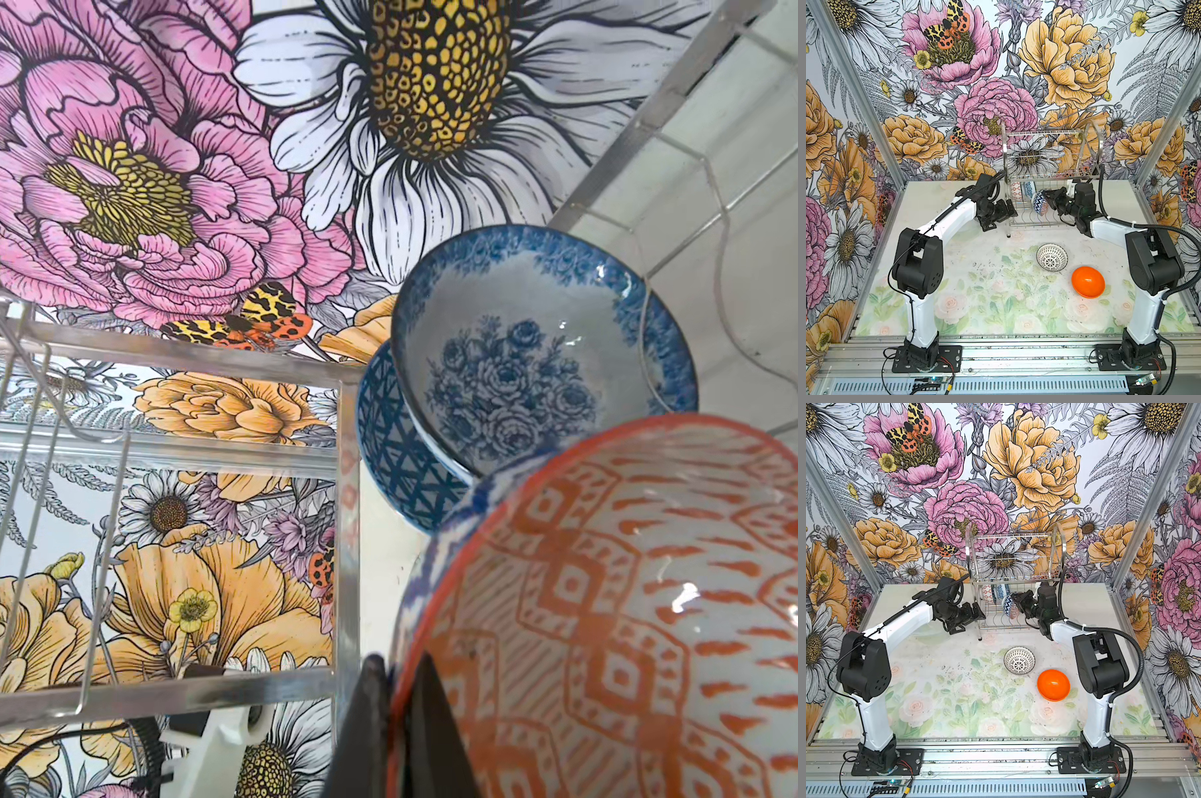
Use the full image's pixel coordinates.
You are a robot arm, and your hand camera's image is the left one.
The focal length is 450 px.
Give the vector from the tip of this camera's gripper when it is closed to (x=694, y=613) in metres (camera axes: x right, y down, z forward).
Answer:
(0.087, 0.003, 0.036)

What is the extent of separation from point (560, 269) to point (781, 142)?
10.4cm

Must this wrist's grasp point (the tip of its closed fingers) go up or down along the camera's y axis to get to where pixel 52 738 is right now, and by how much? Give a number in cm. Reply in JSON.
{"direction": "down", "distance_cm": 34.4}

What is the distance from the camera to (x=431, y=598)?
0.074 meters

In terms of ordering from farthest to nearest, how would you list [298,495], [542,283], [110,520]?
[298,495]
[110,520]
[542,283]

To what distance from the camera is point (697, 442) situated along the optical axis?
0.102 metres

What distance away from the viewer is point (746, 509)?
114mm

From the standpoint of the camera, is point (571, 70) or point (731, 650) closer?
point (731, 650)

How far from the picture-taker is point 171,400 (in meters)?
0.605

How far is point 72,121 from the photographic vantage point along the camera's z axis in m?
0.271

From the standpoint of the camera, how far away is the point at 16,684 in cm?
56.2

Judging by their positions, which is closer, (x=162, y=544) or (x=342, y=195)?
(x=342, y=195)

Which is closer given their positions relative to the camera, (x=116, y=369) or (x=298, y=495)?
(x=116, y=369)

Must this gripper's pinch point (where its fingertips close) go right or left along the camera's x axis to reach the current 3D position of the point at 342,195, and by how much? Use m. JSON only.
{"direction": "left", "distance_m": 0.038}

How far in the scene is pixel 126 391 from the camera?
0.580 meters

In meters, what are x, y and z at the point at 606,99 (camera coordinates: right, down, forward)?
(0.120, -0.161, 0.268)

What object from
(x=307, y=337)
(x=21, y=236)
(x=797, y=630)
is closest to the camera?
(x=797, y=630)

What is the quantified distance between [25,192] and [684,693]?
0.444 meters

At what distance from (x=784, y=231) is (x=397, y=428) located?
181 millimetres

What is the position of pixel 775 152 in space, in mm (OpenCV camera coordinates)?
(163, -99, 199)

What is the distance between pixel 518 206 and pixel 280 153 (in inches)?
6.61

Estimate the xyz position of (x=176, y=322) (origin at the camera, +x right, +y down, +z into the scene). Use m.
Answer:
(-0.224, -0.070, 0.451)

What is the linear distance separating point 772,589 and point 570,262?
0.449ft

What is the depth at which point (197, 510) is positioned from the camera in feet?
2.349

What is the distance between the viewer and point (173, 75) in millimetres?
251

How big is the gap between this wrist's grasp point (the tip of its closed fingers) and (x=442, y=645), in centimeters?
2.2

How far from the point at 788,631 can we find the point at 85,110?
1.268ft
